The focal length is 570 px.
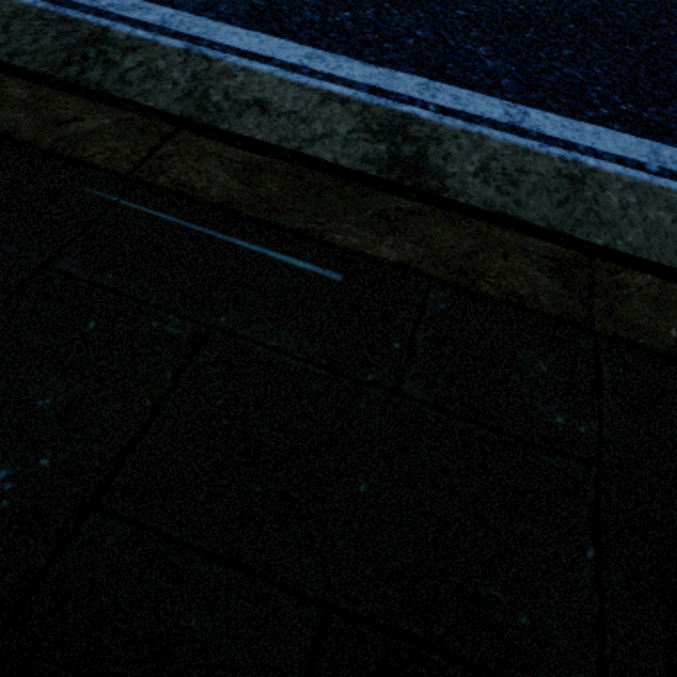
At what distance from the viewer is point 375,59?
2.19 metres

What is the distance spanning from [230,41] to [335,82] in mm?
486

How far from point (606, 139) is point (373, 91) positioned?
2.87ft

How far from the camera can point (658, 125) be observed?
215 centimetres

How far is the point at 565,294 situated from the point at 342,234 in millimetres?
580

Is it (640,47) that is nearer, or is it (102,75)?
(102,75)

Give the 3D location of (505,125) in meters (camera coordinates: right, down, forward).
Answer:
(0.60, -0.79, 1.98)

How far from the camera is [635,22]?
115 inches

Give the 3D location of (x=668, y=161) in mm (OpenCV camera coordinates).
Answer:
(1178, -648, 1982)

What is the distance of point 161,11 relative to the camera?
2.21m

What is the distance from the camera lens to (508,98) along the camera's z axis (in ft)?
6.97

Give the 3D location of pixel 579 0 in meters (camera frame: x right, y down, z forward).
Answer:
(1.38, -1.95, 3.03)

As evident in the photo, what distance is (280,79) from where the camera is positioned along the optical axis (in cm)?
198

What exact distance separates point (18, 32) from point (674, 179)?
2405mm

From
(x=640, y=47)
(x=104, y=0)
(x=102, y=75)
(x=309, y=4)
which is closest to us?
(x=102, y=75)

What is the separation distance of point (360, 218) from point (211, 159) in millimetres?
476

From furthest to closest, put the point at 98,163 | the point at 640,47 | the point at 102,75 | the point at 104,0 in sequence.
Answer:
the point at 640,47
the point at 104,0
the point at 102,75
the point at 98,163

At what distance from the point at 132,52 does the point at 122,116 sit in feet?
1.61

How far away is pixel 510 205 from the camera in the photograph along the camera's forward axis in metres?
1.73

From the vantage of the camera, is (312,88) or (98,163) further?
(312,88)

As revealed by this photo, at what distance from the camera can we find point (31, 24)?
6.51 feet

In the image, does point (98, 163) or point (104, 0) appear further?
point (104, 0)

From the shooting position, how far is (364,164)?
176 cm
